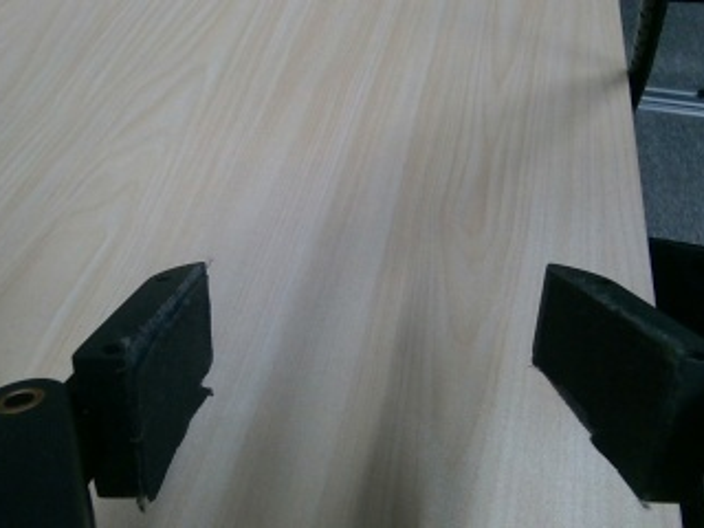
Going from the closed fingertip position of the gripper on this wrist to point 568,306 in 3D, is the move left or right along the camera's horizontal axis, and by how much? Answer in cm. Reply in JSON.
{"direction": "right", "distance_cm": 3.6}

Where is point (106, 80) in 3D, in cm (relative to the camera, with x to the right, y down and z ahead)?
(-14.4, -10.8, 27.4)

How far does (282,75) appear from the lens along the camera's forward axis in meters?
0.271

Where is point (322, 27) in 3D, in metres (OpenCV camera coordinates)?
(-0.019, -0.148, 0.298)

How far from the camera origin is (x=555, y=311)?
95 mm

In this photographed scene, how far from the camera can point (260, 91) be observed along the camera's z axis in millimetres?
264

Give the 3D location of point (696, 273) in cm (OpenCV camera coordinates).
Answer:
(26.0, 0.8, 37.0)

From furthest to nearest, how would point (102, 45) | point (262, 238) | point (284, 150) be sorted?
point (102, 45) → point (284, 150) → point (262, 238)

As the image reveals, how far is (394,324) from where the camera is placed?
0.183 meters

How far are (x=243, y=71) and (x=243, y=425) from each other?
20.3 centimetres

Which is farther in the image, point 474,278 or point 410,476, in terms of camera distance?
point 474,278

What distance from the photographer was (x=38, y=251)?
0.206 meters

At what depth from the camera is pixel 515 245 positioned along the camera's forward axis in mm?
202

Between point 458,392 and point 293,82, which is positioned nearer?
point 458,392

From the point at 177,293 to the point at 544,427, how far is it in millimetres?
131

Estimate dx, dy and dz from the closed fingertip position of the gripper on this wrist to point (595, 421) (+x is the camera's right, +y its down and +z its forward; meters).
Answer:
(0.038, 0.020, -0.028)

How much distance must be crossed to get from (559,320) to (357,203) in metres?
0.134

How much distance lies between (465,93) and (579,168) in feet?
0.238

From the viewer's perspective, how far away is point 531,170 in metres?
0.226

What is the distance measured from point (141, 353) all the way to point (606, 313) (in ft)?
0.247

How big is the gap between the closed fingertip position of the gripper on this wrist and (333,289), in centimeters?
7.9

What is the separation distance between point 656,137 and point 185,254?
1309 millimetres

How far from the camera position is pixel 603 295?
0.085 meters

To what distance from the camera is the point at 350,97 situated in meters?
0.258

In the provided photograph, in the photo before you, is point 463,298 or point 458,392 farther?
point 463,298

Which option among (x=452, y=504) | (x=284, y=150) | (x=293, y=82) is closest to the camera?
(x=452, y=504)

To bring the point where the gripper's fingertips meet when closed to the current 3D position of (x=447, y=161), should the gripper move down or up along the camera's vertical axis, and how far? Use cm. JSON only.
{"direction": "up", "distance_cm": 5.6}
